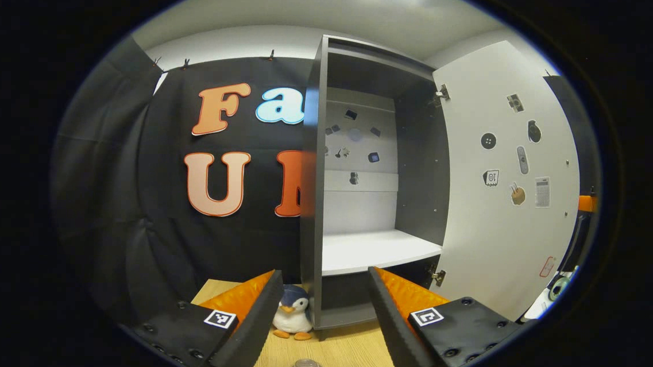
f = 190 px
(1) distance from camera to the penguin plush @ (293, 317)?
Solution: It's roughly 14.6 inches from the lens.
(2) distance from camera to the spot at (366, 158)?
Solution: It's roughly 25.7 inches from the lens.
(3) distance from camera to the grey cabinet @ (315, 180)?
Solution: It's roughly 12.8 inches from the lens.
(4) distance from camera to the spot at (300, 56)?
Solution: It's roughly 31.6 inches from the lens.
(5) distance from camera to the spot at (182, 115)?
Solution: It's roughly 25.4 inches from the lens.
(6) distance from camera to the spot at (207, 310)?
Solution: It's roughly 2.4 inches from the lens.
